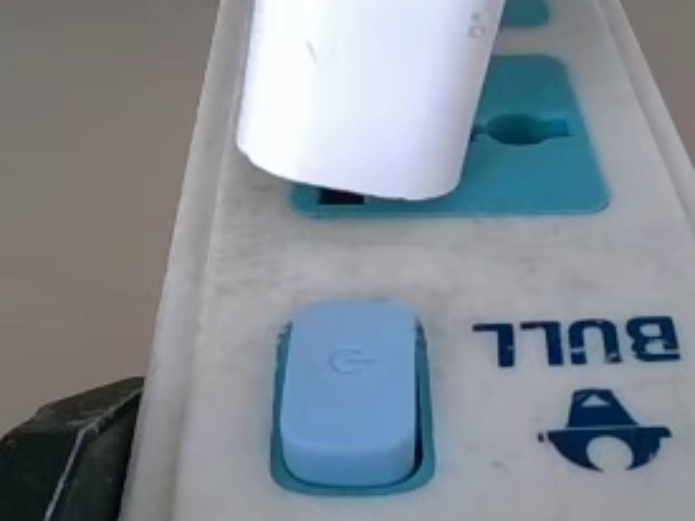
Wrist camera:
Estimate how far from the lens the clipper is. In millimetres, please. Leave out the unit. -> Not found.
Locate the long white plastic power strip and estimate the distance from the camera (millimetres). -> column 473, row 469, 76 millimeters
